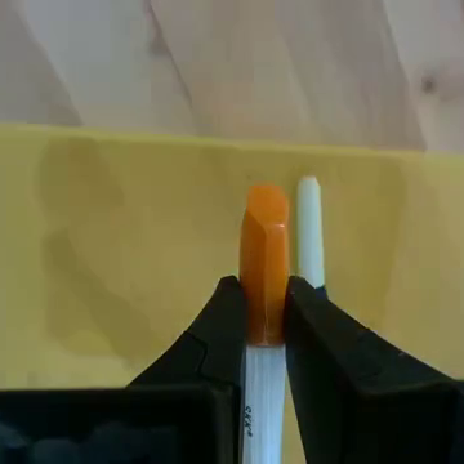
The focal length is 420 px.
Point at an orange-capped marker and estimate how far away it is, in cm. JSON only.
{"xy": [263, 245], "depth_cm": 9.2}
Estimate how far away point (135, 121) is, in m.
0.179
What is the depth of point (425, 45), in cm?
18.1
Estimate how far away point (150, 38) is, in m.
0.169
